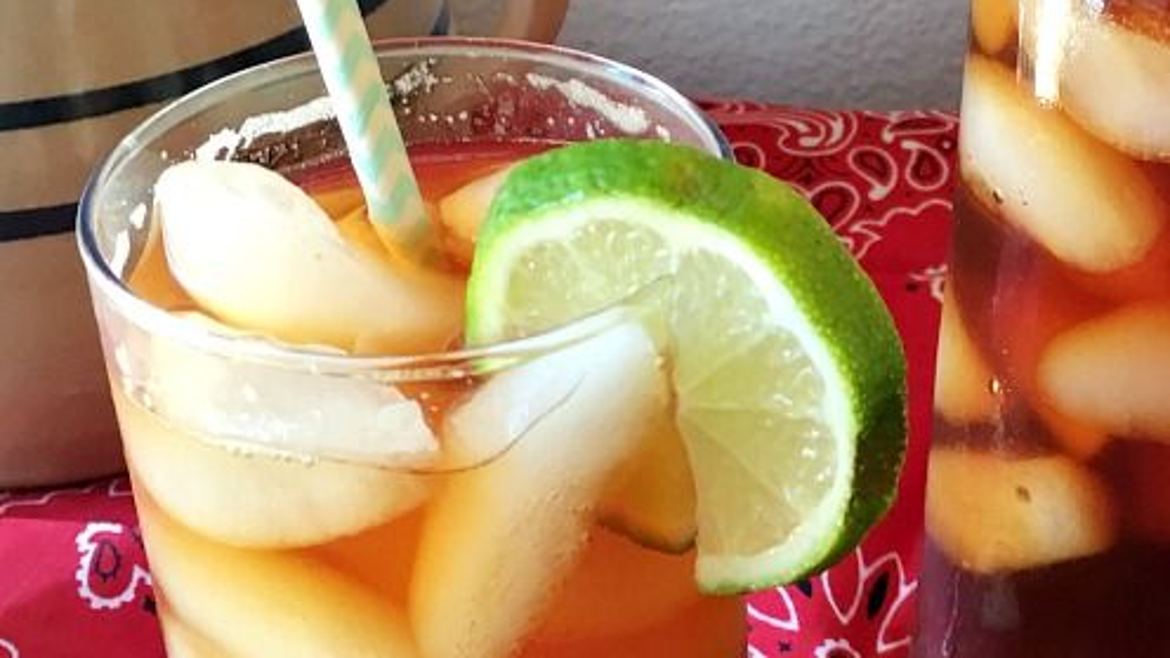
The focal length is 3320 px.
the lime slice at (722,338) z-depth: 365 mm
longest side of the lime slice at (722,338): 54 mm
